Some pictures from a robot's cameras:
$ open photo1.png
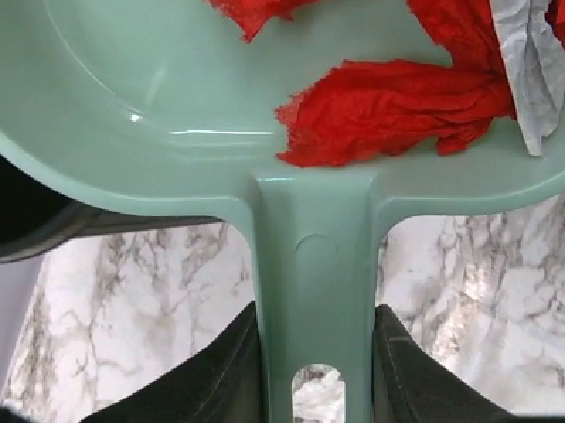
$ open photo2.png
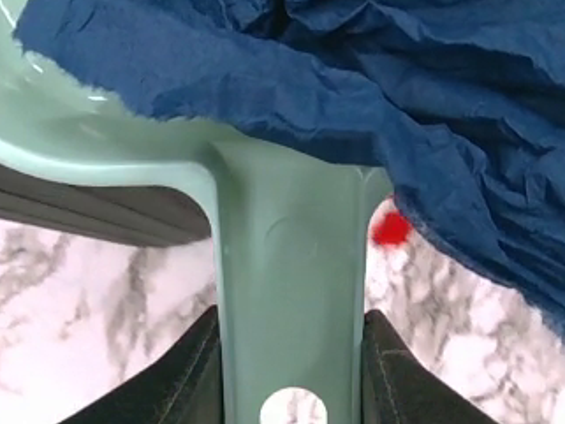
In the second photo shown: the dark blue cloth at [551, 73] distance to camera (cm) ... 10.4
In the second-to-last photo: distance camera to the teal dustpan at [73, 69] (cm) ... 13.0
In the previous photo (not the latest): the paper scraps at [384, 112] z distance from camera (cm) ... 11.9
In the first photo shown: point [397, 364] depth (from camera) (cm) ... 9.7
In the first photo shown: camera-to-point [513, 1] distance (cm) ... 10.8
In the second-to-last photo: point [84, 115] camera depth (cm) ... 12.8
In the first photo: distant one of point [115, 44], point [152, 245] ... point [152, 245]
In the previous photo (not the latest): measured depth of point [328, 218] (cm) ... 11.6
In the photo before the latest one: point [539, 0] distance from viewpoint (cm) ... 10.8
